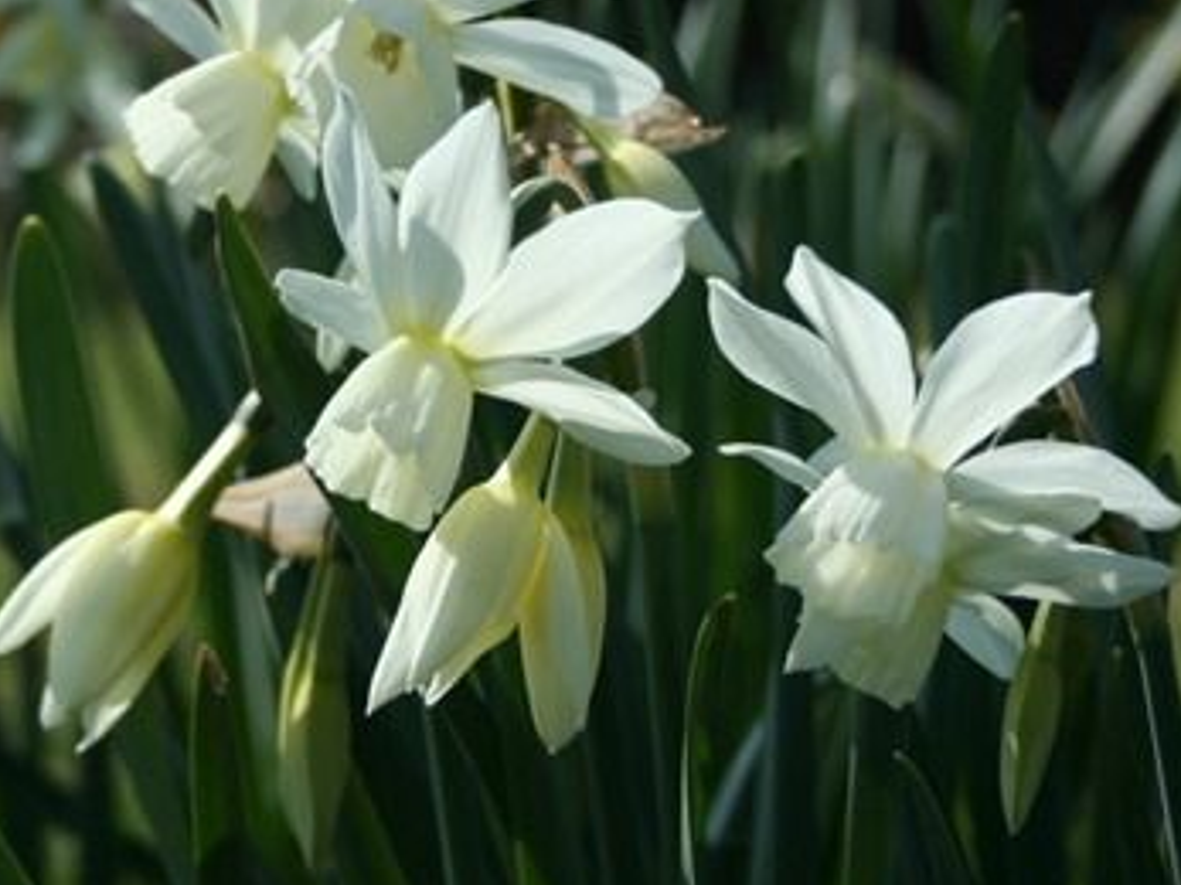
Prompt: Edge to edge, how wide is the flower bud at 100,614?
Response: 1.9 cm.

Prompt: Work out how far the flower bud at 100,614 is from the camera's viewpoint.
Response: 54.6 cm.

